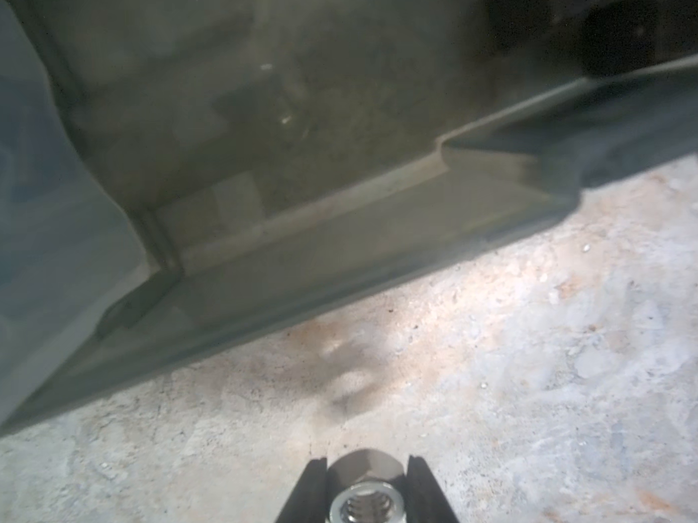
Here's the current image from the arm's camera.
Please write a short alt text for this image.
A gripper holds a metal nut above a mottled surface beside a dark grey-green tray.

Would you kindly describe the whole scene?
A dark grey-green, tray-like container with raised edges fills the upper part of the view, with a smooth blue-grey shape at the left. Below it is a pale, mottled surface with grey and rusty orange patches. At the bottom edge, two dark gripper fingers hold a shiny metal nut.

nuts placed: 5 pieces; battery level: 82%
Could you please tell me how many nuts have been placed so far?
5 pieces

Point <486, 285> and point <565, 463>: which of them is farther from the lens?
Point <565, 463> is further.

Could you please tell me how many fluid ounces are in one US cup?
8 US fluid ounces

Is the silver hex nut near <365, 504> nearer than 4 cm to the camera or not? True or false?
False

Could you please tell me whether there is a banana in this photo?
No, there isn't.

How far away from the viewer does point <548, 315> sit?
Depth: 10.7 cm.

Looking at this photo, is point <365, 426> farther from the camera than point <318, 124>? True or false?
True

